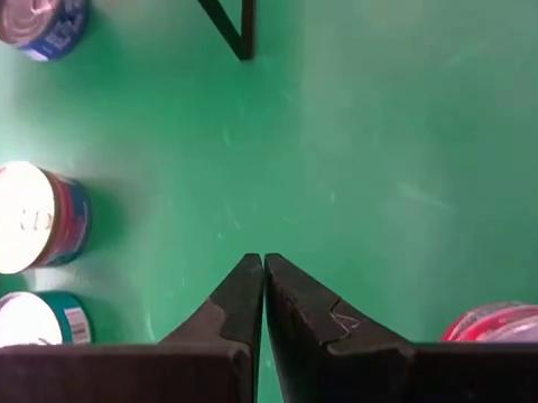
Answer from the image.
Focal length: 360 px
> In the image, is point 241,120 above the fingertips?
yes
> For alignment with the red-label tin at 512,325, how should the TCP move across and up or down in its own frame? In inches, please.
4.3 right, 1.7 down
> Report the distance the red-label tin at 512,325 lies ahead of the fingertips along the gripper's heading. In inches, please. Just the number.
1.1
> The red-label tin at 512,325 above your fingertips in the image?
no
